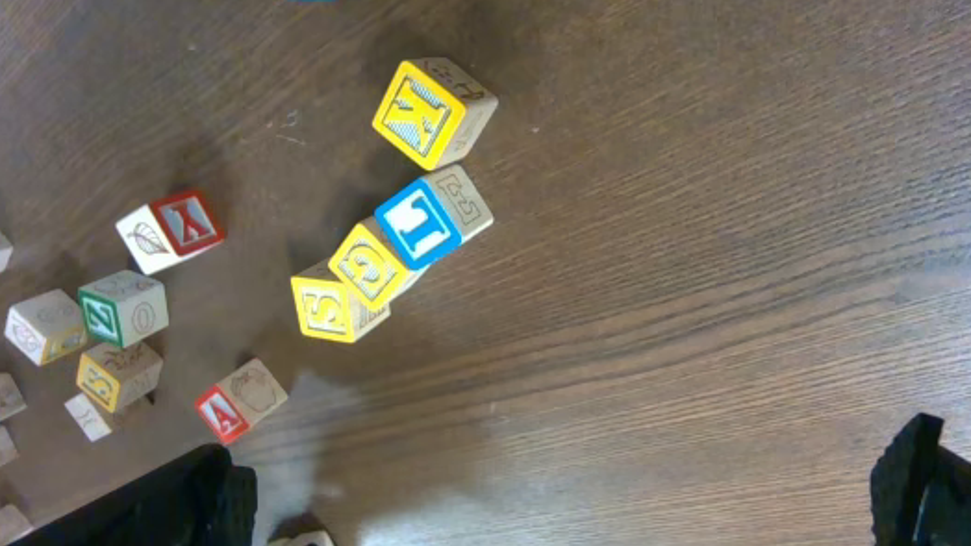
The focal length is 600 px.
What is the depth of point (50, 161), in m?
0.352
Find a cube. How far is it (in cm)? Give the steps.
Pixel: (171, 230)
Opposite edges: (155, 201), (186, 258)
Size in pixels = sqrt((186 - 155)^2 + (258 - 201)^2) = 65 px
True size: about 3.2 cm
Depth = focal length * true size / size in pixels = 600 * 3.2 / 65 = 29.5 cm
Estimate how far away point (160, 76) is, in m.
0.300
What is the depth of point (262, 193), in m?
0.303
